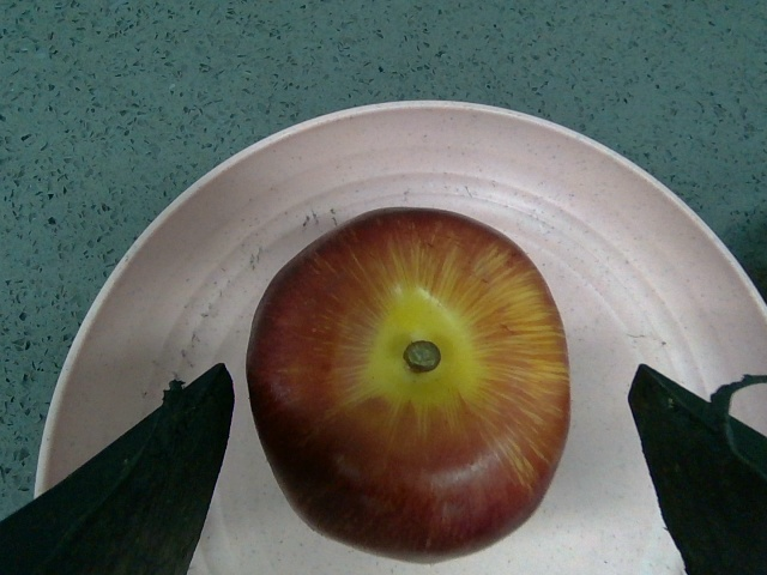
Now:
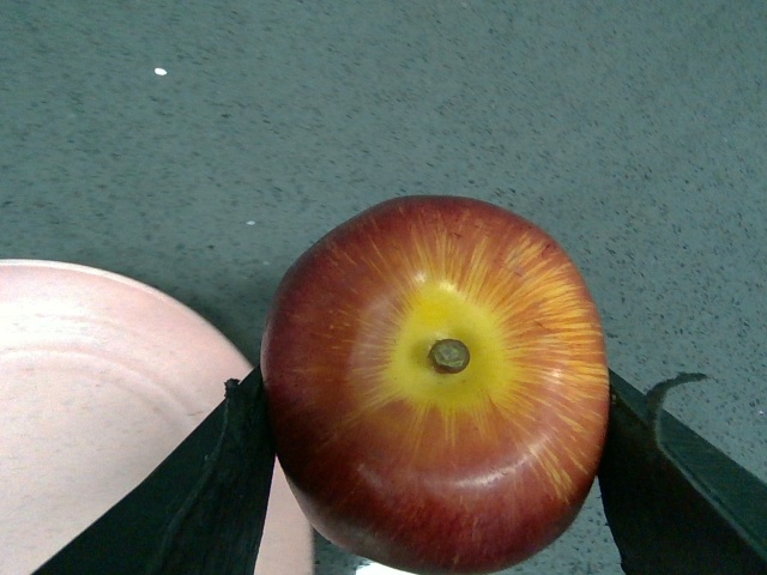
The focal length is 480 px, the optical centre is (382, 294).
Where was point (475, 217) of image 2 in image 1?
moved
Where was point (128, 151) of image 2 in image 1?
[563, 25]
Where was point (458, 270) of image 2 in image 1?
moved
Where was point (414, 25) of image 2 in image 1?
out of view
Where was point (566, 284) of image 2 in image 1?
moved
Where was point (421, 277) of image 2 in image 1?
moved
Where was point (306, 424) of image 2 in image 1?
on the gripper
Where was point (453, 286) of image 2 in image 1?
moved
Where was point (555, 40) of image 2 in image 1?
out of view
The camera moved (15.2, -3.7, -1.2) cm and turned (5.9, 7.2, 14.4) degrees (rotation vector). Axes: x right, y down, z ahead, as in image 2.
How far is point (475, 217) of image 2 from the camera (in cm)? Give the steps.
Match in image 1: it moved, so can't triangulate
Depth ~ 9.0 cm
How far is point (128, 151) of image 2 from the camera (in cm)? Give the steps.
Match in image 1: (563, 25)
Lens distortion: small
Corrected for the turn = (563, 25) rotated by (-5.9, -7.2, -14.4) degrees = (430, 67)
Shift in x = 430 - 128 = 302 px
Pixels from centre = 430 - 382 = 48 px
Depth = (focal length * move right - pixels from centre * move ahead) / shift = (480 * 15.2 - 48 * (-1.2)) / 302 = (7296 - (-57.6)) / 302 = 7353.6 / 302 = 24.3 cm
